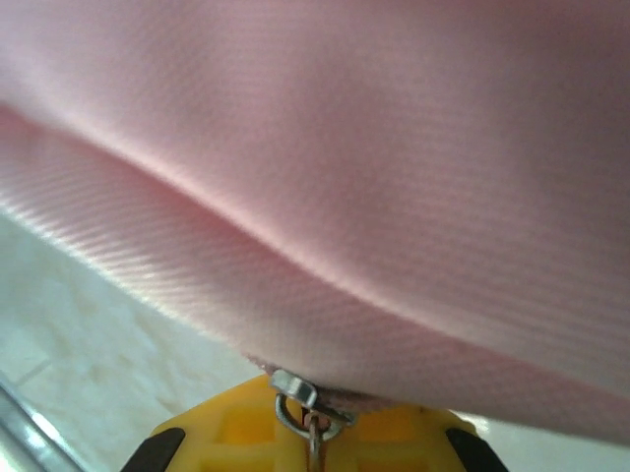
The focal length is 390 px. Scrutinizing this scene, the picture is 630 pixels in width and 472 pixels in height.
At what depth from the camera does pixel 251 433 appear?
0.231 feet

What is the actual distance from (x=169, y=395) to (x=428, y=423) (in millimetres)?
185

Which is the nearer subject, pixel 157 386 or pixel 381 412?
pixel 381 412

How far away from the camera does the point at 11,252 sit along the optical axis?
251mm

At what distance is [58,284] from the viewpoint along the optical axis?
0.776ft

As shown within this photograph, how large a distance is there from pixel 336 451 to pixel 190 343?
159mm

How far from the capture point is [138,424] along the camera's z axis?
0.23 m

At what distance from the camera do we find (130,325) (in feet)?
0.71

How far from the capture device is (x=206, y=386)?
0.20 meters

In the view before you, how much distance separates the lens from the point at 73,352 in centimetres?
24.0

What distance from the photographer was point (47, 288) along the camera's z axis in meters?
0.24

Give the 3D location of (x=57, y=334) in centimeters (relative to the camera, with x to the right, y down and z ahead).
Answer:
(-16.4, 6.0, 24.4)

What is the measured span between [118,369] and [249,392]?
0.19 m

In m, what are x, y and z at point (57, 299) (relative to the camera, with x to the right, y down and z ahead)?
(-0.160, 0.037, 0.239)

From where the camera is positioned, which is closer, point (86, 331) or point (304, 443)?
point (304, 443)

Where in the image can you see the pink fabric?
(374, 197)

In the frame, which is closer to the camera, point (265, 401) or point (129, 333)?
point (265, 401)

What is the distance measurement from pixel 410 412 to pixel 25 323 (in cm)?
28.5
